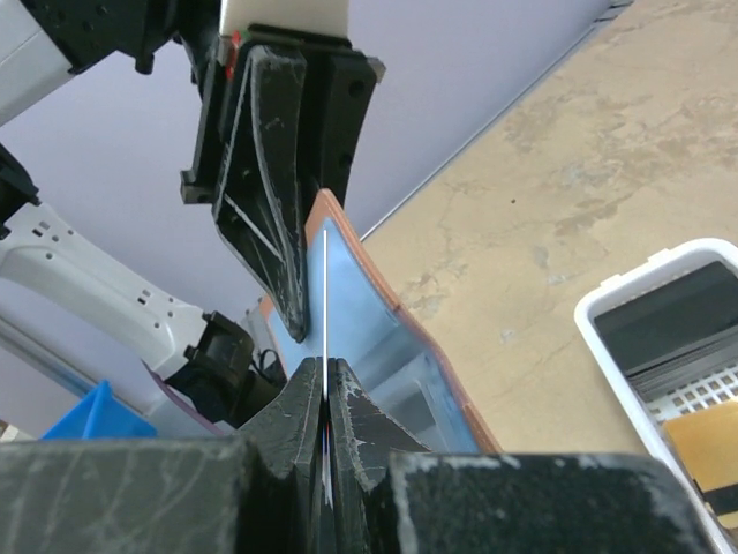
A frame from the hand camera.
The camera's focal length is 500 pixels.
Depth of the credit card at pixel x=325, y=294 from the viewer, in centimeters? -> approximately 21 centimeters
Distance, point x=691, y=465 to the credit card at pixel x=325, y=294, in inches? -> approximately 9 inches
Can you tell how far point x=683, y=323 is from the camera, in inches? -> approximately 13 inches
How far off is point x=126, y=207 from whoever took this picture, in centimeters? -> approximately 70 centimeters
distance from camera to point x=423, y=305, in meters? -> approximately 0.56 meters
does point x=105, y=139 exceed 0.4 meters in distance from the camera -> yes
